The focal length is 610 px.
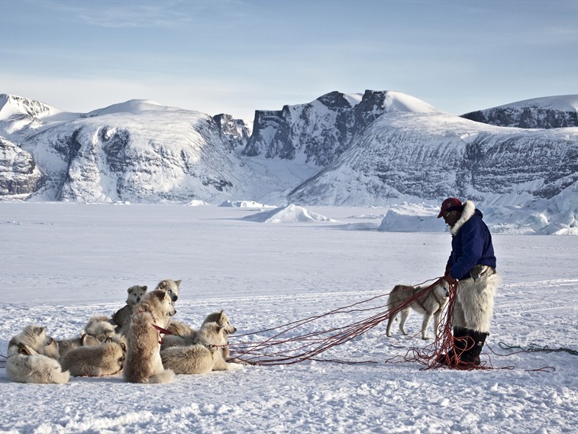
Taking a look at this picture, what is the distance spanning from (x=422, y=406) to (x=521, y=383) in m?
1.40

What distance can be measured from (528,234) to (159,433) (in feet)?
116

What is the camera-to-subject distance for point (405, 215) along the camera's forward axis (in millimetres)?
42818

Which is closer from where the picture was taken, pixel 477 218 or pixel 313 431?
pixel 313 431

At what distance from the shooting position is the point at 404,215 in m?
42.9

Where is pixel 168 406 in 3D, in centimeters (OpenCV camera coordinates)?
(-98, 155, 495)

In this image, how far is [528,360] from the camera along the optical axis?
708 centimetres

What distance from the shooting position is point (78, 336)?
26.4 feet

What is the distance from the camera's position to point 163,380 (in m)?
5.78

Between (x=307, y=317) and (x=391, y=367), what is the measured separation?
3286 mm

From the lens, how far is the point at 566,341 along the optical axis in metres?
8.13

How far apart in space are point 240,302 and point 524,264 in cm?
1101

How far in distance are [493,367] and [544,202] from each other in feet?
132

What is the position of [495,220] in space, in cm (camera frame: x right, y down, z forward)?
(1408, 24, 4153)

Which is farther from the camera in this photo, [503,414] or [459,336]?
[459,336]

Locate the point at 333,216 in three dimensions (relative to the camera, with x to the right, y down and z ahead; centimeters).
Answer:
(523, -4, 7171)

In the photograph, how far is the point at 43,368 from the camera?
5.67 m

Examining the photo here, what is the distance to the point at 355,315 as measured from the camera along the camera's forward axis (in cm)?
1025

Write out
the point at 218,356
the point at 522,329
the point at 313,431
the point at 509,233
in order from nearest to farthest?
the point at 313,431 < the point at 218,356 < the point at 522,329 < the point at 509,233

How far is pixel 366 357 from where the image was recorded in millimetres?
7367

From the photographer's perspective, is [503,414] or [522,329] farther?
[522,329]

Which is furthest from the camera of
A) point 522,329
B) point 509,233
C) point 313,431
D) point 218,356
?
point 509,233

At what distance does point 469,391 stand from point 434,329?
9.17 feet
